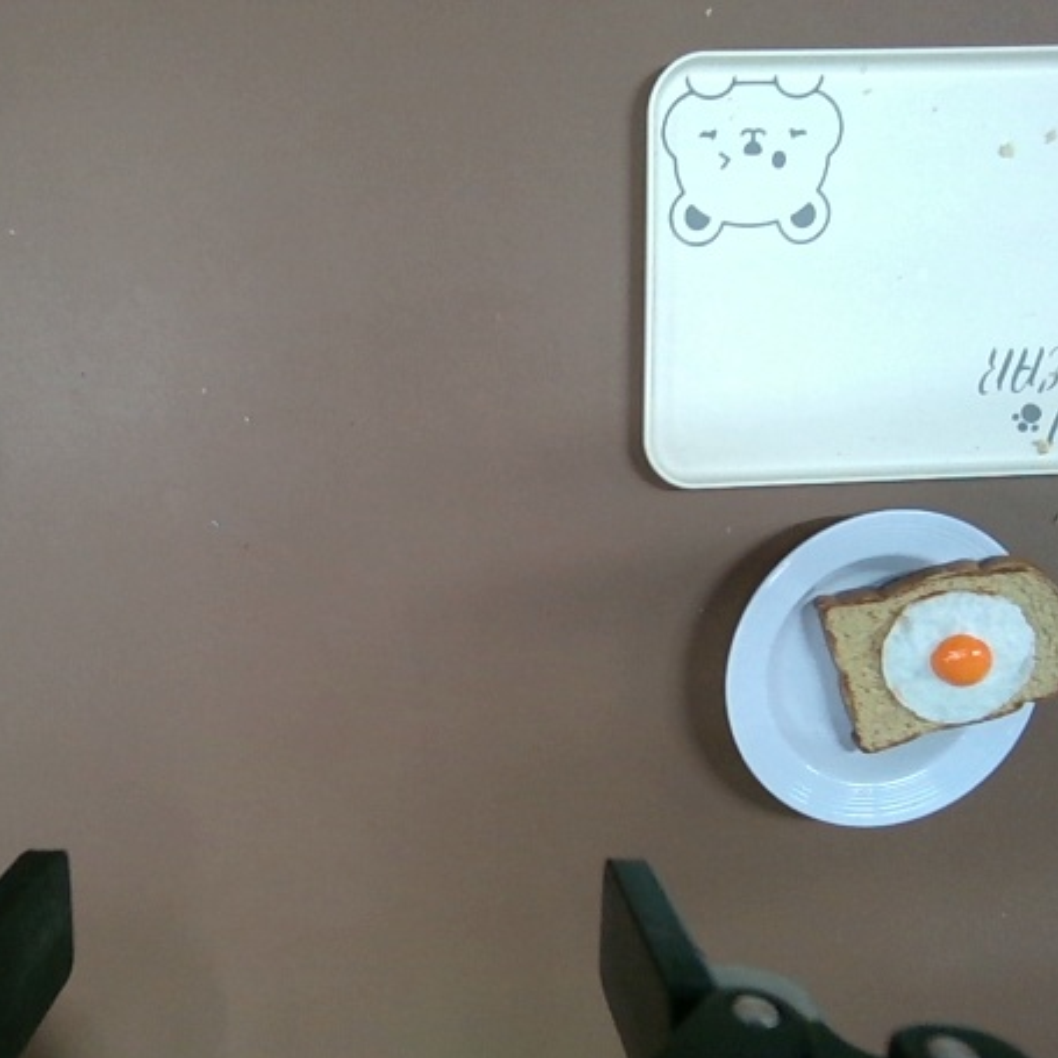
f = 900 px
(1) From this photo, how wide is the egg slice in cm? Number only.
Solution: 9.9
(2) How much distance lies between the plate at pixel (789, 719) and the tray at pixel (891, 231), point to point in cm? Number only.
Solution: 32.8
